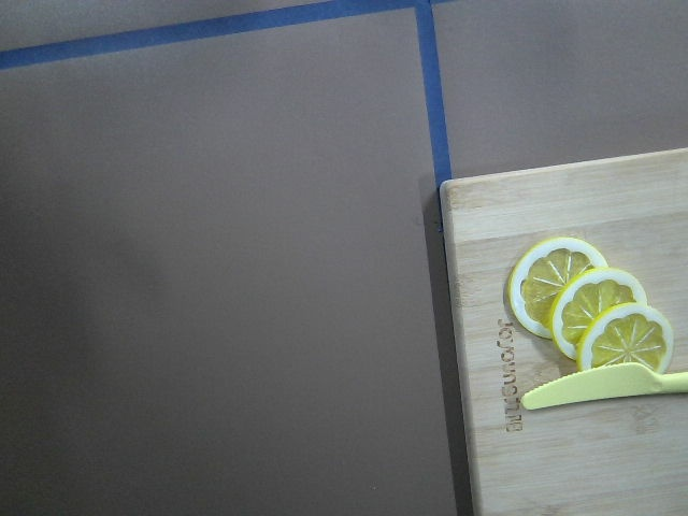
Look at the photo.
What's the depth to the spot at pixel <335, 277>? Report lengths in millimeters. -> 300 millimeters
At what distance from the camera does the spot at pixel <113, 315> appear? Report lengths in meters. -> 0.299 meters
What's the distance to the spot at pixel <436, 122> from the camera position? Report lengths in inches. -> 11.5 inches
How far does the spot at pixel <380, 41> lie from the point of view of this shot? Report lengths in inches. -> 11.3 inches
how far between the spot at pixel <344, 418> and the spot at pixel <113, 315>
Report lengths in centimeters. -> 15.3 centimeters
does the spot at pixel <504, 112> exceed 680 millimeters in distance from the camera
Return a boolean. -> false
